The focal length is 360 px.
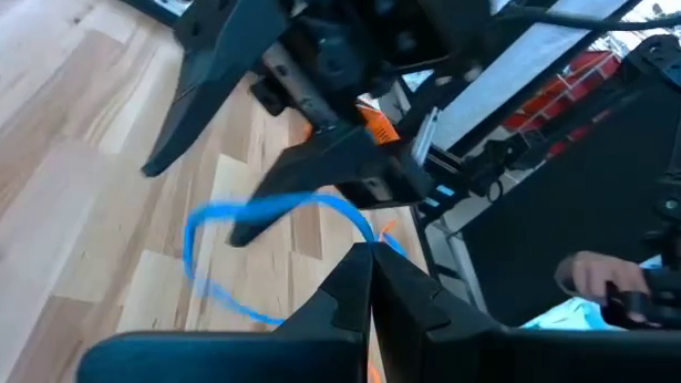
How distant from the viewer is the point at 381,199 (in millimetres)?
216

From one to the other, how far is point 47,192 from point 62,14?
0.238m

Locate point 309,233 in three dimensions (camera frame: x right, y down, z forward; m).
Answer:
(-0.035, 0.047, 0.409)

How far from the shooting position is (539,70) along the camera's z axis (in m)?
2.385

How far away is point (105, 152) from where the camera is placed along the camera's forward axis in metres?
0.315

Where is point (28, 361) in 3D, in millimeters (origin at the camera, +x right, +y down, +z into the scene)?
(-179, 98, 202)

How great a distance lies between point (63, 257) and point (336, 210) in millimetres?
287

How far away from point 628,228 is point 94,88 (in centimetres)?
202.5

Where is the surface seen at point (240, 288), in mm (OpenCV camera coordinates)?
(-88, 85, 313)

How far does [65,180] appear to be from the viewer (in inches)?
10.95

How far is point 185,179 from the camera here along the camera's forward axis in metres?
0.350

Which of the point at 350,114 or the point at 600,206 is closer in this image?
the point at 350,114

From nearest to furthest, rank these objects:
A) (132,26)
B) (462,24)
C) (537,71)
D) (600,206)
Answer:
1. (462,24)
2. (132,26)
3. (600,206)
4. (537,71)

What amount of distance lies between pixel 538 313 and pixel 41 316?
6.879 ft

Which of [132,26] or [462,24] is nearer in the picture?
[462,24]

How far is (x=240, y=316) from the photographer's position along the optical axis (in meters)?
0.297

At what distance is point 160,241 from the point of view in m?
0.294

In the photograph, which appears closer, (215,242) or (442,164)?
(215,242)

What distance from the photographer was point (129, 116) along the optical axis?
0.354 meters

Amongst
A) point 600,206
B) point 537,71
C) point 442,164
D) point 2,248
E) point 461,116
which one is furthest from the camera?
point 461,116

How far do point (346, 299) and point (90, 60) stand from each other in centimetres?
42.7

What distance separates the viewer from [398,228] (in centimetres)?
52.8

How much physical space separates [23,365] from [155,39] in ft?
1.287
